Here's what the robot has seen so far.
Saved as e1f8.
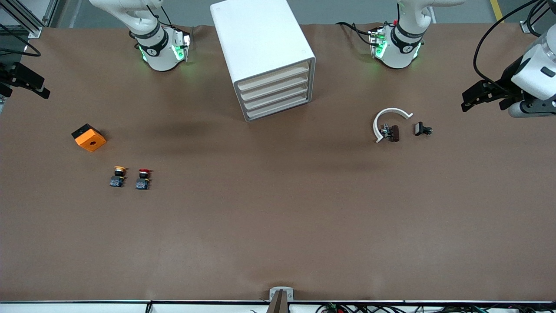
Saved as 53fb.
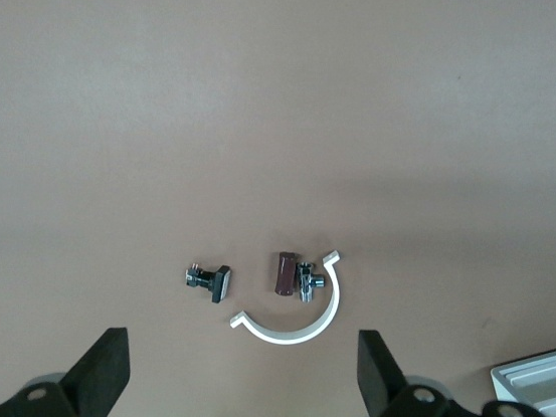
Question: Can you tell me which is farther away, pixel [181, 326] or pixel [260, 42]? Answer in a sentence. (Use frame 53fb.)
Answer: Pixel [181, 326] is the farther one.

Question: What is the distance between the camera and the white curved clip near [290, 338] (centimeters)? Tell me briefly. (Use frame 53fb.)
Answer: Somewhere near 61.1 centimetres.

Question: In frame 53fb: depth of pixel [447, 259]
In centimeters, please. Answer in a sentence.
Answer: Its depth is about 60.5 centimetres.

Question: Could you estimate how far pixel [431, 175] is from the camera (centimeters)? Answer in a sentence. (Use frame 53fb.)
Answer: It's roughly 57.8 centimetres from the lens.

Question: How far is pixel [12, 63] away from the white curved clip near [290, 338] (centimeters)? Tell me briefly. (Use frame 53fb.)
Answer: 57.5 centimetres or so.

